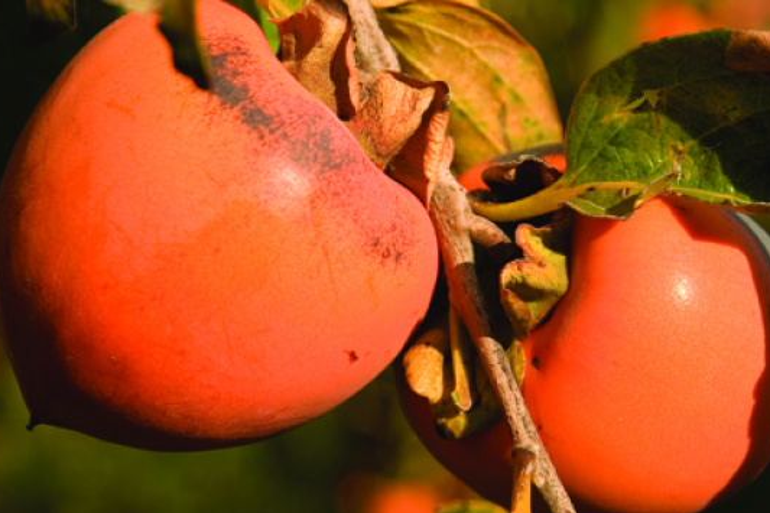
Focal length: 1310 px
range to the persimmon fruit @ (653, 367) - 22.2 centimeters
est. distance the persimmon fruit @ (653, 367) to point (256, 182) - 7.5 centimeters
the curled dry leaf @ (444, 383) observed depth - 22.7 centimeters
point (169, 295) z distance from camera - 19.3 centimeters
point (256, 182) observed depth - 19.3 centimeters
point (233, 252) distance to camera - 19.2 centimeters
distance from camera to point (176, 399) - 20.0 centimeters
